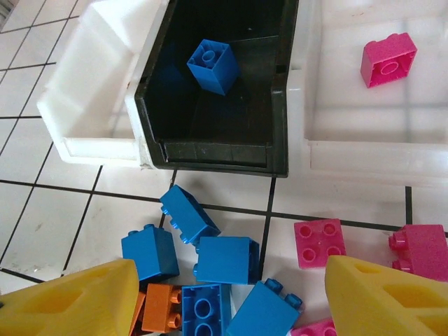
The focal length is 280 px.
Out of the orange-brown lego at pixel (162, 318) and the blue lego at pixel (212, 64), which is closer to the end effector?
orange-brown lego
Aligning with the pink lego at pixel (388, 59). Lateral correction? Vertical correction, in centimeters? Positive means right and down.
[12, -6]
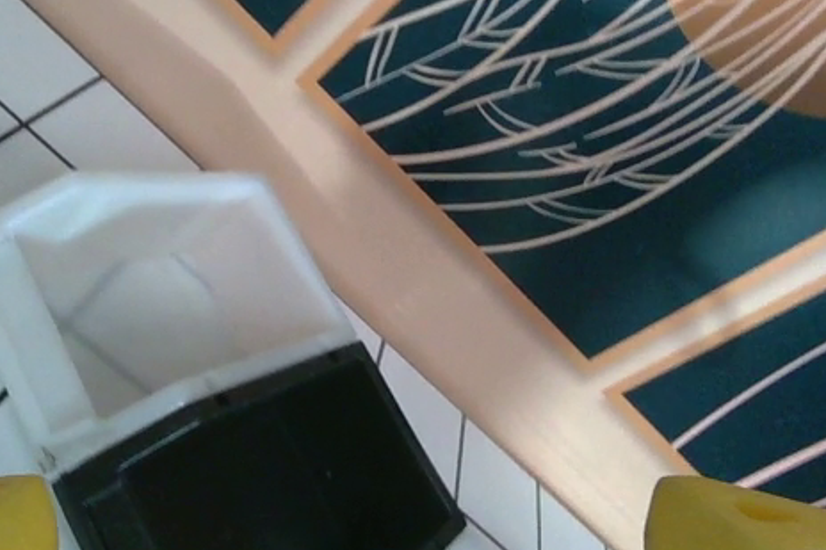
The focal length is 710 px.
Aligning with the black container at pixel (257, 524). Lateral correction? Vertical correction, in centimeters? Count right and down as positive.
[-4, 21]
